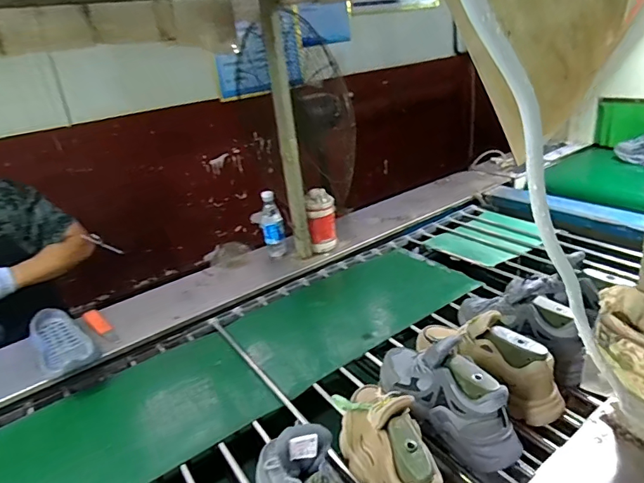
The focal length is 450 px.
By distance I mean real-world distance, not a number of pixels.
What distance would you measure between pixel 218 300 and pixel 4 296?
0.59 metres

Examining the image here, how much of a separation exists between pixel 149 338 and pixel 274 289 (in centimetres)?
33.9

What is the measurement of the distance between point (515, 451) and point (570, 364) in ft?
0.75

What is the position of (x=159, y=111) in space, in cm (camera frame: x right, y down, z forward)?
(-79.3, -63.8, 226.6)

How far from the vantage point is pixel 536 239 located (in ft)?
4.44

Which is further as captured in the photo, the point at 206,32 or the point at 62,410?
the point at 206,32

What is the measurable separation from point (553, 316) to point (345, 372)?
424 millimetres

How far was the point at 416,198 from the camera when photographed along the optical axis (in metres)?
1.72

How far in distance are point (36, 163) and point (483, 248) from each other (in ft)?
5.97

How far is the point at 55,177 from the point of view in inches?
79.87

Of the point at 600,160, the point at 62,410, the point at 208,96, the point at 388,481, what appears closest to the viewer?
the point at 388,481

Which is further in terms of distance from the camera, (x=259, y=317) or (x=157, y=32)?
(x=259, y=317)

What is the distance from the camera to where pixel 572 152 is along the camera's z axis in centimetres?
194.9

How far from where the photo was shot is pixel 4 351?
4.077ft

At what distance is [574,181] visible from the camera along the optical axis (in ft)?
6.03

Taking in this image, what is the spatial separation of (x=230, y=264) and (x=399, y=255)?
0.51 metres

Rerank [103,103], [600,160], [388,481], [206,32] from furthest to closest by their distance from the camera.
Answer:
[103,103], [600,160], [206,32], [388,481]

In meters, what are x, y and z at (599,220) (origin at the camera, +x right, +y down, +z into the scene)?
(0.848, -0.065, 1.346)

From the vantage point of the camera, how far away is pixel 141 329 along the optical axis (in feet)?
3.77

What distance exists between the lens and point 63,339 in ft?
3.55

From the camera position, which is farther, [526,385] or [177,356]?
[177,356]

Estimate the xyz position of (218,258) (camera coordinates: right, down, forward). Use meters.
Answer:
(-0.419, 0.072, 1.879)

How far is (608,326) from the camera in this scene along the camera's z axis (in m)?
0.62
